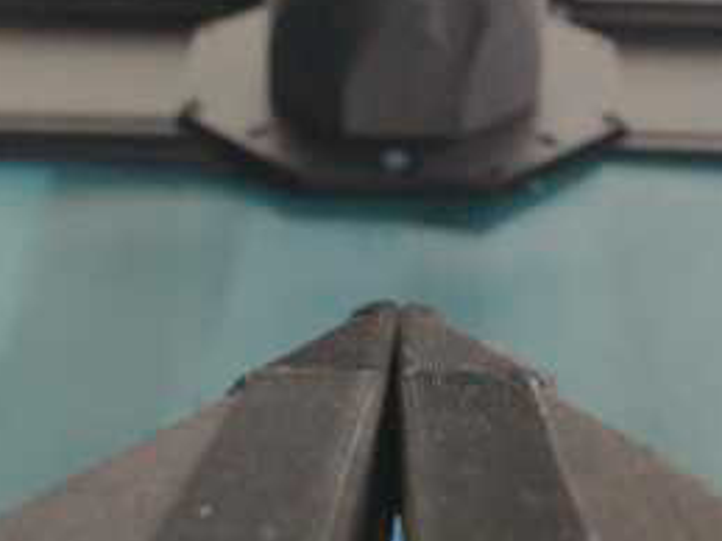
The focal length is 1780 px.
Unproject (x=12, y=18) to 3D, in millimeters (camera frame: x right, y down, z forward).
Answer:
(-191, -139, 986)

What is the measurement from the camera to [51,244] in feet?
2.51

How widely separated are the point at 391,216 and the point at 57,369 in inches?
6.97

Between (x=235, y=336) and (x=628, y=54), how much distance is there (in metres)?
0.34

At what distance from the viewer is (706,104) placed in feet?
2.91

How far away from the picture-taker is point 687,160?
830mm

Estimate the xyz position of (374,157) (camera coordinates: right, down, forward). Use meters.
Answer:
(0.006, -0.050, 0.793)

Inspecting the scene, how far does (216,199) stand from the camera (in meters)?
0.80

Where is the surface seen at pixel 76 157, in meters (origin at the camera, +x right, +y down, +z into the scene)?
(-0.132, -0.053, 0.834)

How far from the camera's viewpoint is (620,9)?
984 millimetres

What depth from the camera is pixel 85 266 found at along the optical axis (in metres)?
0.75

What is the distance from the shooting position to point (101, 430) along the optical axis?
0.64 m

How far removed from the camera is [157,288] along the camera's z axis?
73.0 cm

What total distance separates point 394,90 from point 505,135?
0.07m

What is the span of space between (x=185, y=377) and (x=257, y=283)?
0.08 meters

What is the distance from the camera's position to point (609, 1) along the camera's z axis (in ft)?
3.24
